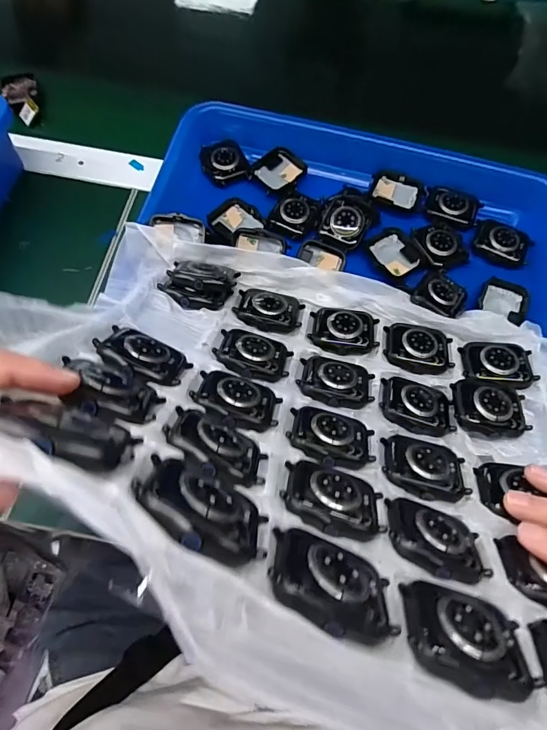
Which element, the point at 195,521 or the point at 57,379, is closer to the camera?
the point at 195,521

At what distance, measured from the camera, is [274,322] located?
11.84 inches

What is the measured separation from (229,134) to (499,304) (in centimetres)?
26.9

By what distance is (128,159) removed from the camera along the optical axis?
418 mm

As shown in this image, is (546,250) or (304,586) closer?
(304,586)

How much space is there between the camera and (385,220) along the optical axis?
1.219ft

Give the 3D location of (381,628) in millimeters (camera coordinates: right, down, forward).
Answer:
(36, 88, 142)

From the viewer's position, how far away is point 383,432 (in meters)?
0.254

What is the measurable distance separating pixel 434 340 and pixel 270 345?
11.6 cm

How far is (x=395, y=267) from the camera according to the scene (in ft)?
1.161

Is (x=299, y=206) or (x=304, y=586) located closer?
(x=304, y=586)

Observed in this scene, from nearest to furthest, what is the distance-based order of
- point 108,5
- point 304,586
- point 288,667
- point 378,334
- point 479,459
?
1. point 288,667
2. point 304,586
3. point 479,459
4. point 378,334
5. point 108,5

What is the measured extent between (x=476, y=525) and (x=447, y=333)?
0.476ft

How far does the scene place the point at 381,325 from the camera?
0.315 meters

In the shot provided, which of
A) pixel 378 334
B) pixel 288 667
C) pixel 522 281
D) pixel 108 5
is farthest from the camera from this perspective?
pixel 108 5

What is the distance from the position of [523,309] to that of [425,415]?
14.4 centimetres

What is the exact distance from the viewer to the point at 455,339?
12.48 inches

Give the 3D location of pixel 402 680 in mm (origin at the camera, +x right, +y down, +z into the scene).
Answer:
(39, 96, 129)

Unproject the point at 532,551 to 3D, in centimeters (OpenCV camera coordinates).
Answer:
(11.9, 8.6, 20.0)

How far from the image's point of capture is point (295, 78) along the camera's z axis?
1093mm

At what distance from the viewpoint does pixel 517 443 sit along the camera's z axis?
27.2 cm

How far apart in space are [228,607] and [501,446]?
0.219m
